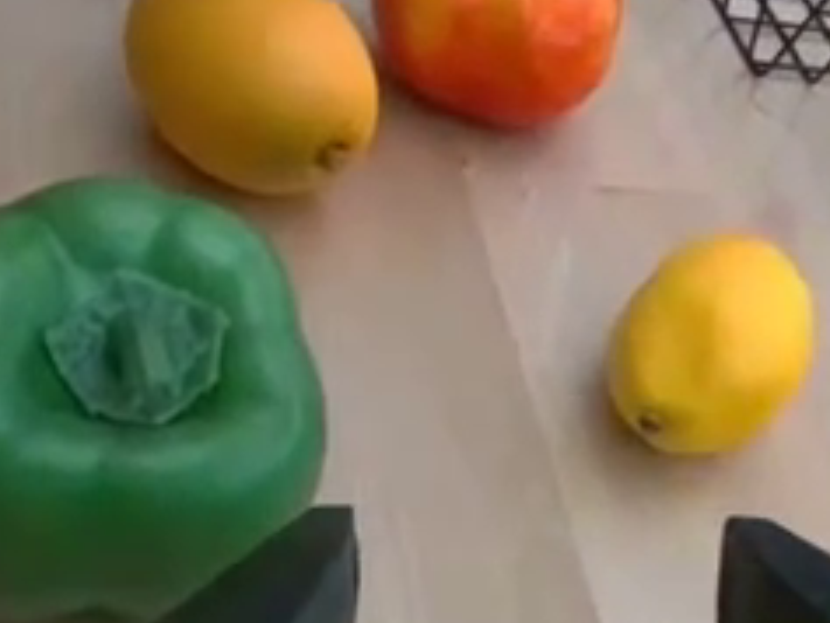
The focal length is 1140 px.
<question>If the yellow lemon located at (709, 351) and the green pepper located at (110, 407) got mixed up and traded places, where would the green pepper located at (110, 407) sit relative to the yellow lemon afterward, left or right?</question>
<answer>right</answer>
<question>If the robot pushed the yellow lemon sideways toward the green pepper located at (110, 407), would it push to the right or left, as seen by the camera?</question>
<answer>left</answer>
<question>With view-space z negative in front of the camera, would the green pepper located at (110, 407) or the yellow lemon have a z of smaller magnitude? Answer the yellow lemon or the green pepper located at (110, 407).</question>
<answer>the green pepper</answer>
